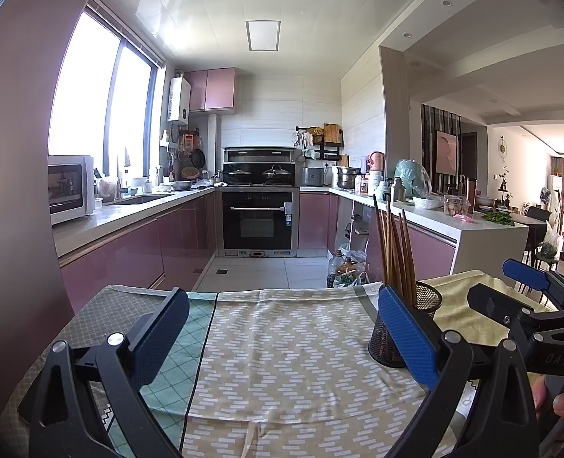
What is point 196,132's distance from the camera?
8.952 feet

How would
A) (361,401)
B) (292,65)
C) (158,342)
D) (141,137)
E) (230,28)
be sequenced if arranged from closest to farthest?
(158,342)
(361,401)
(230,28)
(141,137)
(292,65)

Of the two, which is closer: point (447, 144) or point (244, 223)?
point (244, 223)

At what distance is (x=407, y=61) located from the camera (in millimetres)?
1972

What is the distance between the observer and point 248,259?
2.566 meters

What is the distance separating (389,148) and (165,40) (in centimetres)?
235.1

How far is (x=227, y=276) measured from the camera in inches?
84.69

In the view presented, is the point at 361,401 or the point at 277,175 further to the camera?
the point at 277,175

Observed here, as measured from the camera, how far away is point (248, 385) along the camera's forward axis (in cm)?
23.5

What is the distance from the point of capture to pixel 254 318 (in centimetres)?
37.6

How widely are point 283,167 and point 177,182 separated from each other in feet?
4.136

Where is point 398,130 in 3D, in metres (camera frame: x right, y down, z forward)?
(1.016, -0.851, 1.743)

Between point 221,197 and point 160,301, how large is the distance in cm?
215.0

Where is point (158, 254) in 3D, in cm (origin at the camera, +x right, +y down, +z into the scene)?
(-64.9, 14.0, 111.7)

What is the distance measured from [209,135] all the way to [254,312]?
111.96 inches

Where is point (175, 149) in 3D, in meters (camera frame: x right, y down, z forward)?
(-1.214, -0.902, 2.387)

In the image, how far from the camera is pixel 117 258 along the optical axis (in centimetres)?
72.9

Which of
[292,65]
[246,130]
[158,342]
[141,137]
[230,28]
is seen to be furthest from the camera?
[246,130]

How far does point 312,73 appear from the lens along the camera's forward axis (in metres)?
2.576

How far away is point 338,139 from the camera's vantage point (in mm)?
2862

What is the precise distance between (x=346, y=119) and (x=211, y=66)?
1.839 meters

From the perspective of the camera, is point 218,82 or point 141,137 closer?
point 141,137

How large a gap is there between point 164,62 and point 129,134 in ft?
3.026
